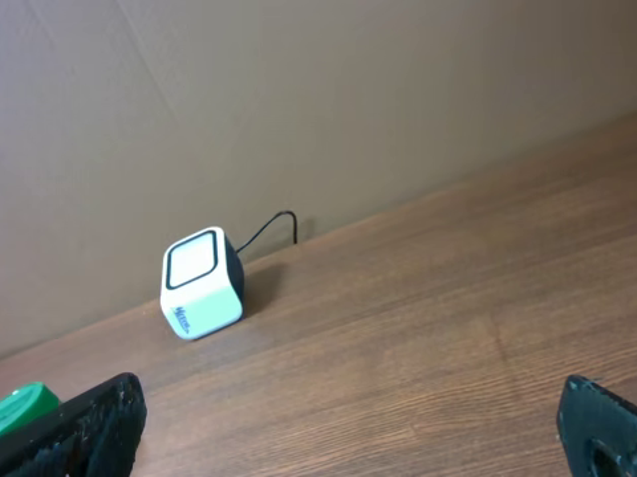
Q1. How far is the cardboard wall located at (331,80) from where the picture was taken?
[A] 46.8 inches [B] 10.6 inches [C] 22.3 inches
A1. [C]

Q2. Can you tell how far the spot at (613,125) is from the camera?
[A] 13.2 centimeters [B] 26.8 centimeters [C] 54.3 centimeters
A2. [C]

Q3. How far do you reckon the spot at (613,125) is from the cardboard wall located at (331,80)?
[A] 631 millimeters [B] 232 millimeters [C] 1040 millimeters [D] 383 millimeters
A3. [D]

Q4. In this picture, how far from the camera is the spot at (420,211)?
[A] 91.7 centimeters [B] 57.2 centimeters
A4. [B]

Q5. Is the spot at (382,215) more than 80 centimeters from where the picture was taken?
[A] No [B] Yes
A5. [A]

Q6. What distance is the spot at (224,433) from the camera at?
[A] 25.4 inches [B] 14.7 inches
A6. [B]

